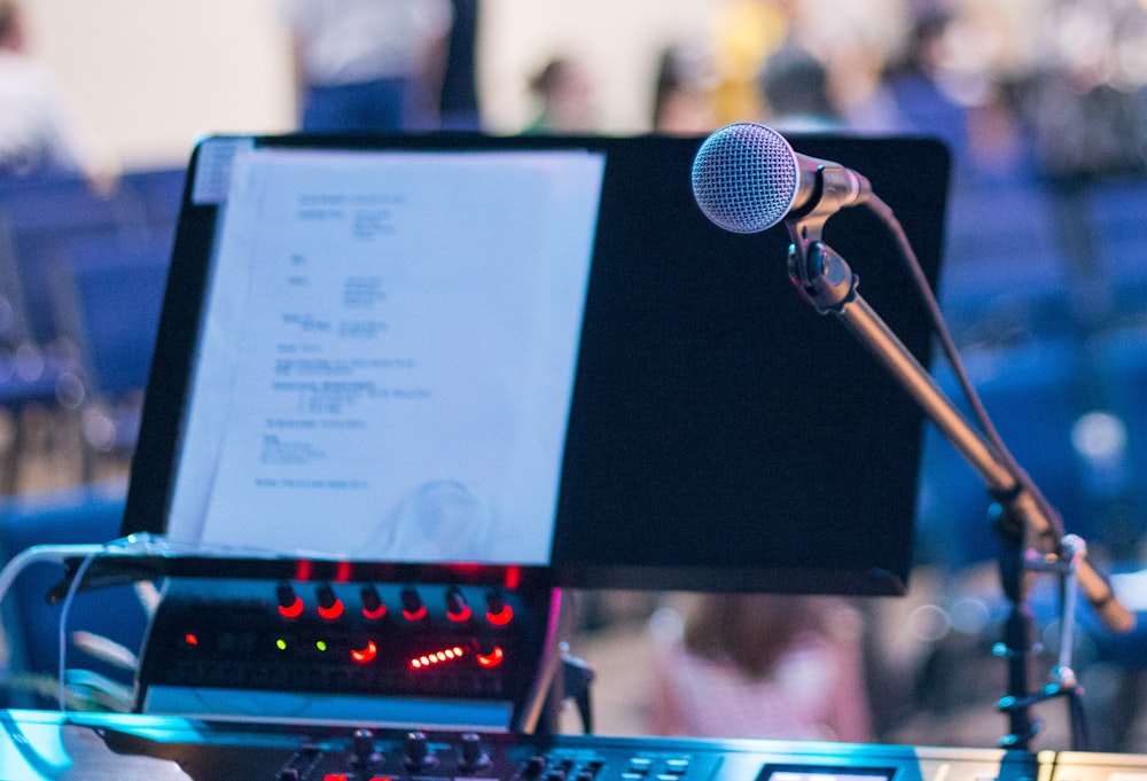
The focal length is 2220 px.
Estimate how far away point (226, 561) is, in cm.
130.4
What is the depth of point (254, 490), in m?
1.307
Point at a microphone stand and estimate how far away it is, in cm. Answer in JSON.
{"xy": [997, 477], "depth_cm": 126.4}
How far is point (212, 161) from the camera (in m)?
1.369
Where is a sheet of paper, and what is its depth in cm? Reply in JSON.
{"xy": [389, 356], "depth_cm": 131.8}
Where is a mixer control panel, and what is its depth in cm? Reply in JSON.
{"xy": [345, 640], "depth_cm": 130.4}
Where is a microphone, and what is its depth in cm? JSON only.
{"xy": [766, 181], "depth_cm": 104.9}
